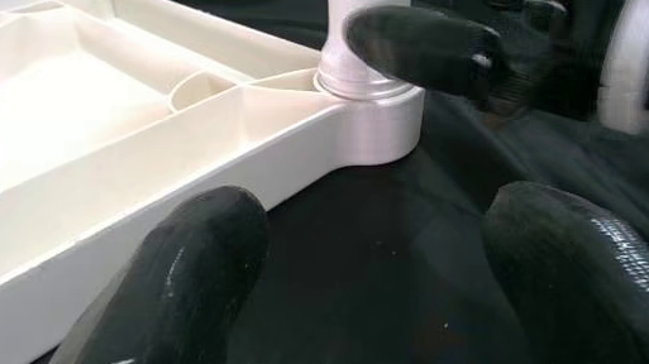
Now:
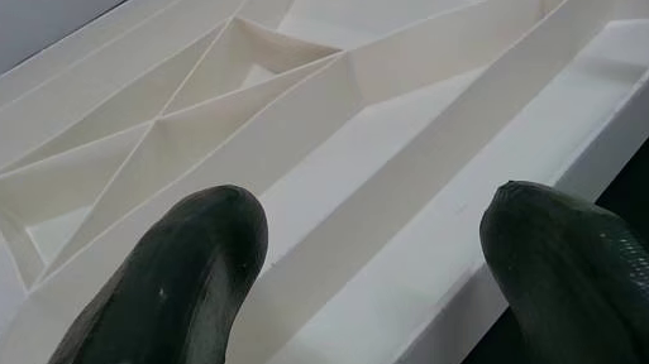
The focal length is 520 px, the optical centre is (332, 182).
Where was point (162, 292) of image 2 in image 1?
on the gripper
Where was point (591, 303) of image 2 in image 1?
on the gripper
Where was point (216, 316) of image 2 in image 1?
on the gripper
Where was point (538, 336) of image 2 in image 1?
on the gripper
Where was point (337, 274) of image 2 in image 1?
out of view
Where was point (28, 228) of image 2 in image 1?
out of view
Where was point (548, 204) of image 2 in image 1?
on the gripper
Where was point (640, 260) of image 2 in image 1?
on the gripper
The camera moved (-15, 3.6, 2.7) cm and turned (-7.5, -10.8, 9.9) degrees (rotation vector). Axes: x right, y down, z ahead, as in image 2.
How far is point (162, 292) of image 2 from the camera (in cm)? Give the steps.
Match in image 1: it moves with the camera, so can't triangulate
Depth by eye ≈ 6.3 cm
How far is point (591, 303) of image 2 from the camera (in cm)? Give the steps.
Match in image 1: it moves with the camera, so can't triangulate
Depth by eye ≈ 6.6 cm
